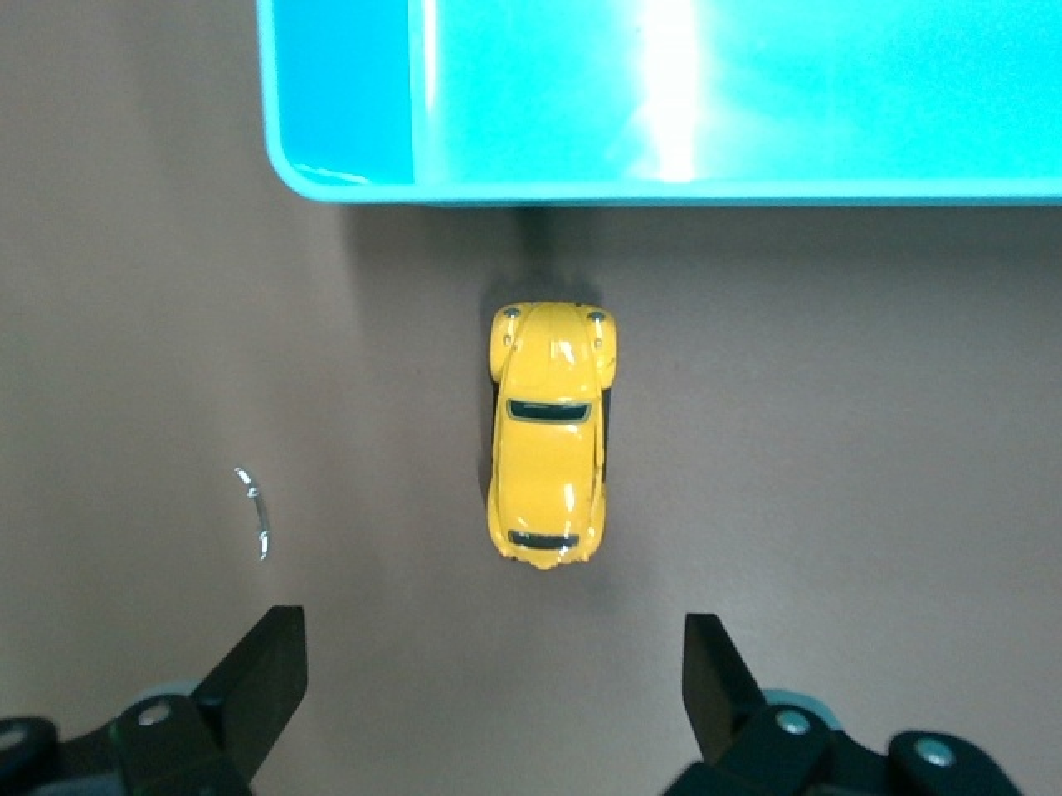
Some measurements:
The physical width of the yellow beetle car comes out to four centimetres.
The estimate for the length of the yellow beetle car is ten centimetres.
